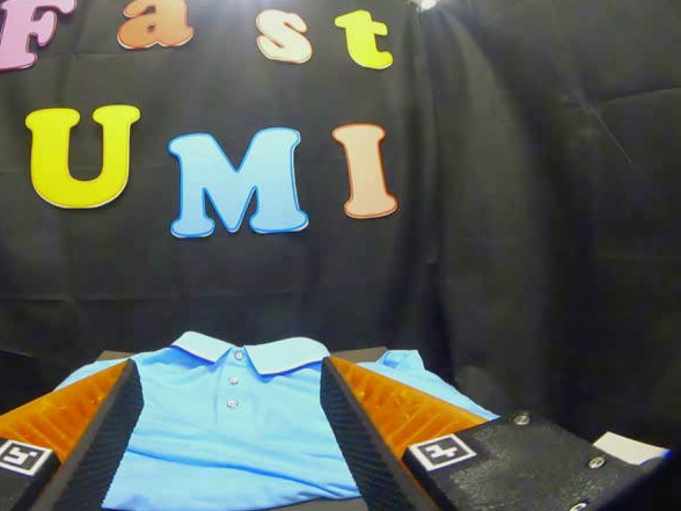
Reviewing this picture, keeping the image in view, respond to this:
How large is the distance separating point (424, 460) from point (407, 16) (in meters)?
1.45

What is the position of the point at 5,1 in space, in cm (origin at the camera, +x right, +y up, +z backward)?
(-97.1, 89.0, -54.1)

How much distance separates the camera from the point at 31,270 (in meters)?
0.74

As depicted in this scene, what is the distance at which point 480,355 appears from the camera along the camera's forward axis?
3.100 feet

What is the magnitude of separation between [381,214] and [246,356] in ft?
2.46

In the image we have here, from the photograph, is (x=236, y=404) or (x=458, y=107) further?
(x=458, y=107)

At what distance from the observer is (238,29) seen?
89.7 centimetres

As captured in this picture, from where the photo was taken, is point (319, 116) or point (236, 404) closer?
point (236, 404)

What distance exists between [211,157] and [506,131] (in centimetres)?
77.8

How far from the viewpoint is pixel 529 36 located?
731 mm

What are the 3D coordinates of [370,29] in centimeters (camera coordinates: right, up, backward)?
(15.1, 83.9, -105.5)

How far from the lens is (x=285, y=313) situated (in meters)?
1.00

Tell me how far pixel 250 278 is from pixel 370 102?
2.205 feet

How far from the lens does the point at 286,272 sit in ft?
3.26

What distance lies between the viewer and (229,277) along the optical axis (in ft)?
3.12

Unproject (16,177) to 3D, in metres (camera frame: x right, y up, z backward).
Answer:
(-0.821, 0.209, -0.693)

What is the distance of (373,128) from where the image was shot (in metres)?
1.03

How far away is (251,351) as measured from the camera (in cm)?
37.5

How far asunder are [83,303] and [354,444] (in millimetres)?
963

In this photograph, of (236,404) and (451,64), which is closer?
(236,404)

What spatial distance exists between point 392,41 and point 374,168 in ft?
1.76
